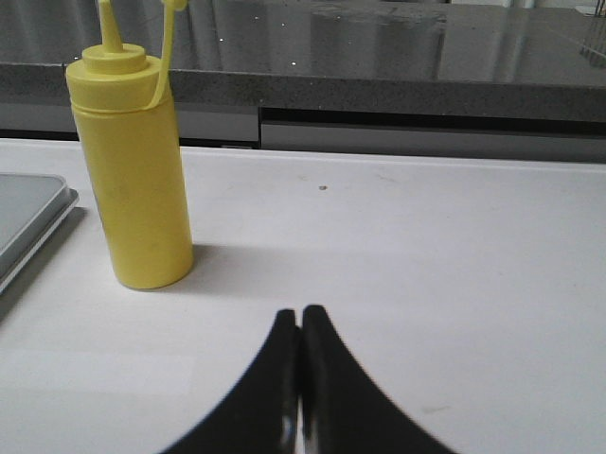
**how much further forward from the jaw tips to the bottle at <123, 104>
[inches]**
7.4 inches

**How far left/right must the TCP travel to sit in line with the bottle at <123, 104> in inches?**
4.3 inches left

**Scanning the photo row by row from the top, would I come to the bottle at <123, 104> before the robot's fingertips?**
yes

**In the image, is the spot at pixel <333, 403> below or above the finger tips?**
below

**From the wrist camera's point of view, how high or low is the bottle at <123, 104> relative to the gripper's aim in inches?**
1.4 inches up

